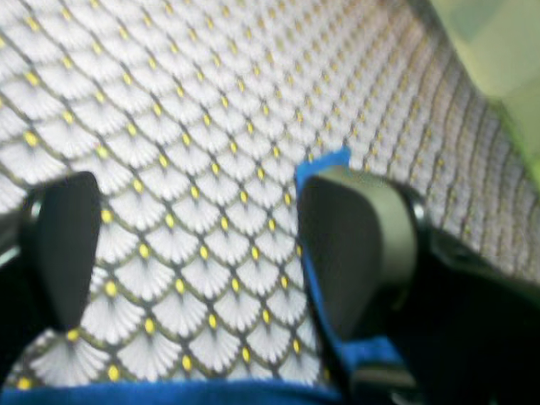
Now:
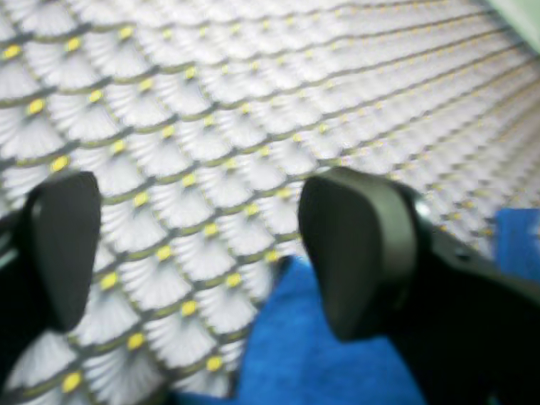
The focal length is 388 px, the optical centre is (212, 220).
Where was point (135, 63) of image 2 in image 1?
out of view
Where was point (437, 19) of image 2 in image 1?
out of view
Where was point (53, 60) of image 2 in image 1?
out of view
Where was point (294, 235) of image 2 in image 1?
out of view
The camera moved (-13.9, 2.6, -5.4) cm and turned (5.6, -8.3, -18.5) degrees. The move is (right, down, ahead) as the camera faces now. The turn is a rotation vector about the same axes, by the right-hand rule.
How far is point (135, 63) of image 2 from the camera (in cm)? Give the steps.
Same point in image 1: out of view, so can't triangulate
Depth: about 19.9 cm
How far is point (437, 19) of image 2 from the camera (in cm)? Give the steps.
Same point in image 1: out of view, so can't triangulate
Depth: about 41.0 cm
